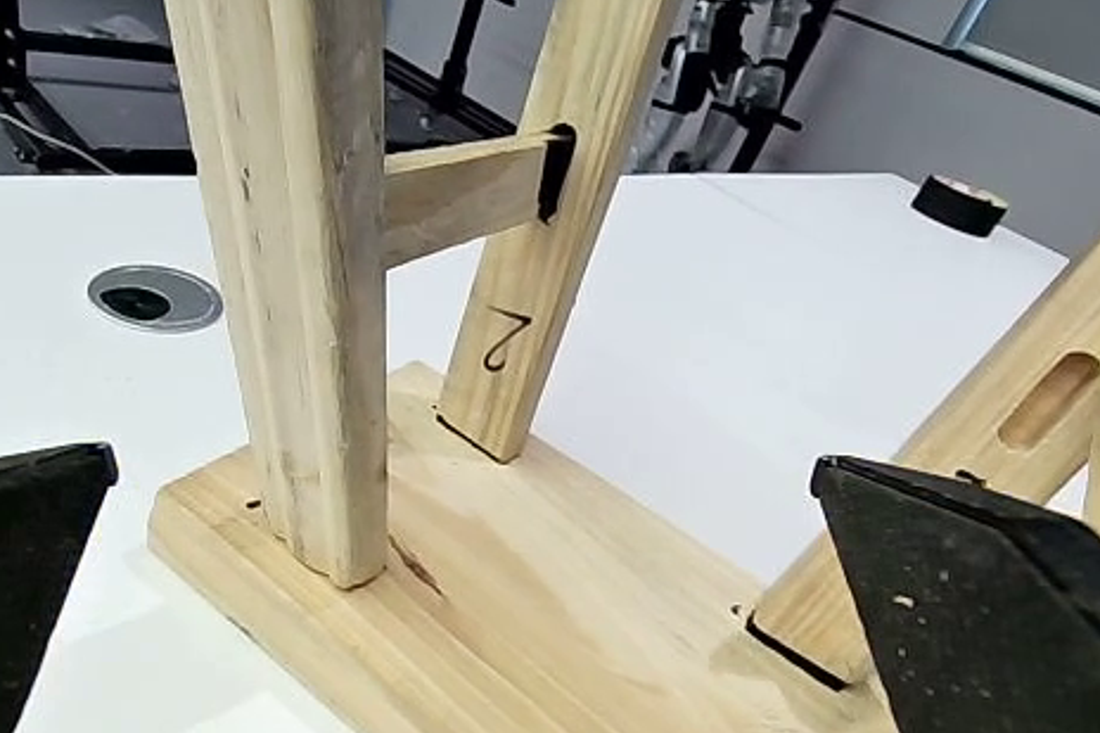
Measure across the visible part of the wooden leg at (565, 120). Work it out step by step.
Physical span: about 3.5 cm
Endpoints: (524, 108), (629, 139)
Span in pixels = sqrt((629 - 524)^2 + (139 - 108)^2) = 109 px
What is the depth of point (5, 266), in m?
0.327
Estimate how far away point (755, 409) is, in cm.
43.4
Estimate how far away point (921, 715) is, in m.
0.075
